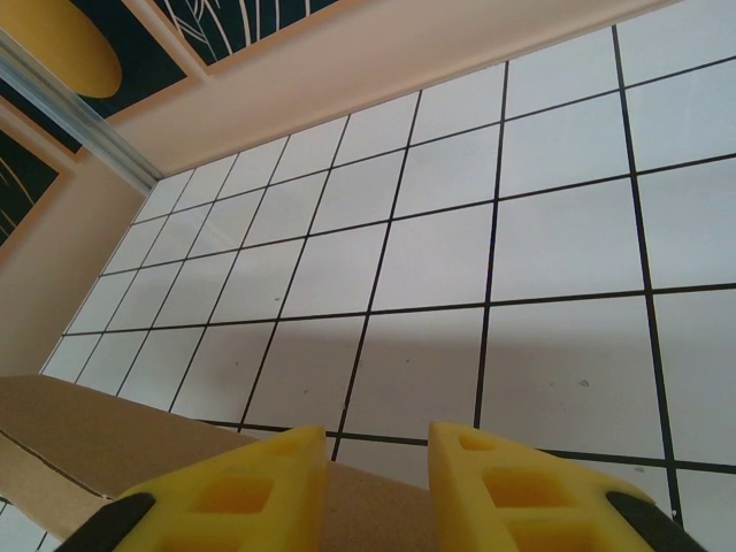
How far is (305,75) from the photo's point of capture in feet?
1.94

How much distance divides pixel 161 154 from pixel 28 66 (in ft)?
0.70

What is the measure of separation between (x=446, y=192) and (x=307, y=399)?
21.6cm

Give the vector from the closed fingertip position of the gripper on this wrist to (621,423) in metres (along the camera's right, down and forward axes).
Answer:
(0.135, 0.043, 0.149)

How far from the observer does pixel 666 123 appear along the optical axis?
0.34m

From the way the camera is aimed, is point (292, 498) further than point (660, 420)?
No

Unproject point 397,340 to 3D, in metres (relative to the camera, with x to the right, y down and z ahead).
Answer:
(0.023, 0.046, 0.346)

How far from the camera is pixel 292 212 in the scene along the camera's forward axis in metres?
0.52

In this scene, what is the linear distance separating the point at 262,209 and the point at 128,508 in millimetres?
515

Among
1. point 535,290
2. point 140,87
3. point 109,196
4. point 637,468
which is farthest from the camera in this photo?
point 109,196

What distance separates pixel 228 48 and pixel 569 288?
52.4 cm

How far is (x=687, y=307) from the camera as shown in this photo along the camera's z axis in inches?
10.15

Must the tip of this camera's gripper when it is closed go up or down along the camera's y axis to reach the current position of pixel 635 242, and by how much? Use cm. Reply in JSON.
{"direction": "up", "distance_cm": 6.0}

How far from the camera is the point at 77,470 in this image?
0.470 feet

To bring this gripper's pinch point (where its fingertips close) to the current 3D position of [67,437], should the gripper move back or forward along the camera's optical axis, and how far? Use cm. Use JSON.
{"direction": "forward", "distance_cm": 7.7}

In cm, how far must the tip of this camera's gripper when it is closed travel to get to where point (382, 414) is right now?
23.2

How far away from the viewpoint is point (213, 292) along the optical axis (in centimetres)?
50.8

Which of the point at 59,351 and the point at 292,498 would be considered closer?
the point at 292,498

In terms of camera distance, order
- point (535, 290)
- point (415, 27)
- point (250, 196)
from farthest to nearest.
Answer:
point (250, 196) → point (415, 27) → point (535, 290)

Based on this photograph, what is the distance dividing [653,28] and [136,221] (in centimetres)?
72.6

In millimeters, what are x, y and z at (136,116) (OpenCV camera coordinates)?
(-373, -265, 726)

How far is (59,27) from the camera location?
2.033 ft

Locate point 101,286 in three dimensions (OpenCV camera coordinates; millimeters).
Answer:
(-390, 9, 661)

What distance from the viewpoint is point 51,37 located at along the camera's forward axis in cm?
63.5

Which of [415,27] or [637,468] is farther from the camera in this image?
[415,27]

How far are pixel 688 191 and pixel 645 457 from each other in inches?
6.99

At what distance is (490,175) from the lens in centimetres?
39.5
